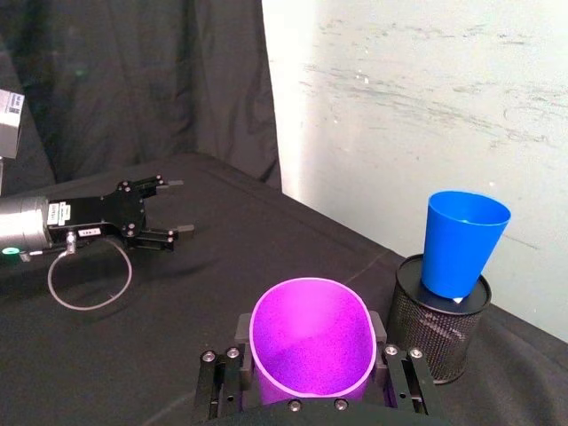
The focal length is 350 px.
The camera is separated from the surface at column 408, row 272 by 340 millimeters.
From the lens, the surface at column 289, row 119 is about 1047 millimeters away.
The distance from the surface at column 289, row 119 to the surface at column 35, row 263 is 752 millimeters.
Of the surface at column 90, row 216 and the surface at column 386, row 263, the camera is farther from the surface at column 386, row 263.
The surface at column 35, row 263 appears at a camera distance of 502 millimeters.
